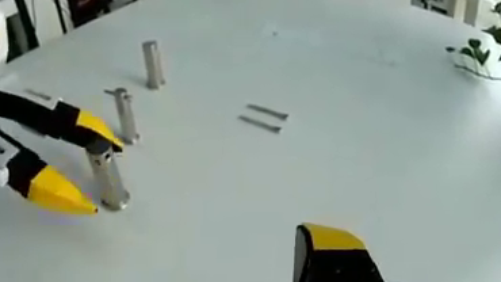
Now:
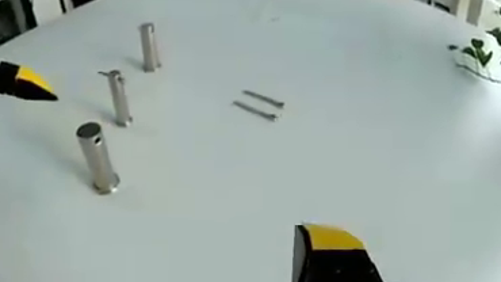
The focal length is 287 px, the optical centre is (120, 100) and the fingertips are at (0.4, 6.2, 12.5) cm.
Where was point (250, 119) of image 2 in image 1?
[254, 132]
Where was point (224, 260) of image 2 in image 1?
[232, 270]
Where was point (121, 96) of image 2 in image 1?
[127, 114]
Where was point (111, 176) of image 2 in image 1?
[122, 194]
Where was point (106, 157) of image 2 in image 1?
[116, 175]
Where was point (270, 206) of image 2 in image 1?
[275, 215]
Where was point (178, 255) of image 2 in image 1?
[189, 267]
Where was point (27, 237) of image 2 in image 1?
[37, 254]
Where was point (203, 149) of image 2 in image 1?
[210, 163]
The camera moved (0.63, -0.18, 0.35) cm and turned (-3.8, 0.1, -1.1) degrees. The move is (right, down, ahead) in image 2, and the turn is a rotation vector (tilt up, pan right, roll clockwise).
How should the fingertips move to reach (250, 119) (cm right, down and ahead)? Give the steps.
Same point in image 1: (254, 132)
Lens distortion: too large to triangulate
Depth ≈ 28.0 cm
Right of the camera ≈ 13.6 cm
Down from the camera ≈ 2.0 cm
From the fingertips = (right, down, depth) - fingertips = (13.6, 2.0, 28.0) - (0.4, 6.2, 12.5) = (13.2, -4.2, 15.5) cm
If I closed now, would that point be between the fingertips? no
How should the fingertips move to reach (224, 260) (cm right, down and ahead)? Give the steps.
Same point in image 1: (232, 270)
Lens distortion: too large to triangulate
Depth ≈ 16.9 cm
Right of the camera ≈ 7.2 cm
Down from the camera ≈ 11.2 cm
From the fingertips = (right, down, depth) - fingertips = (7.2, 11.2, 16.9) - (0.4, 6.2, 12.5) = (6.8, 5.0, 4.4) cm
If I closed now, would that point be between the fingertips? no
